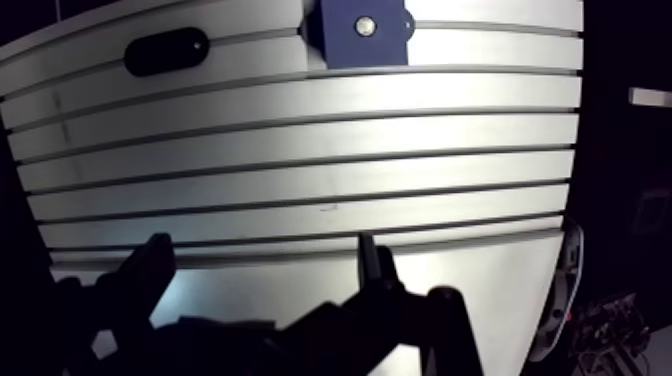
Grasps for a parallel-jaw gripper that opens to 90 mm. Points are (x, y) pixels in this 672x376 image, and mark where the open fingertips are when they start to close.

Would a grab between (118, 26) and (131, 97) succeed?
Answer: No

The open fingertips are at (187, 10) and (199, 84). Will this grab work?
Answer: Yes

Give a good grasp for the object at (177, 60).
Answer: [[150, 17], [160, 91]]

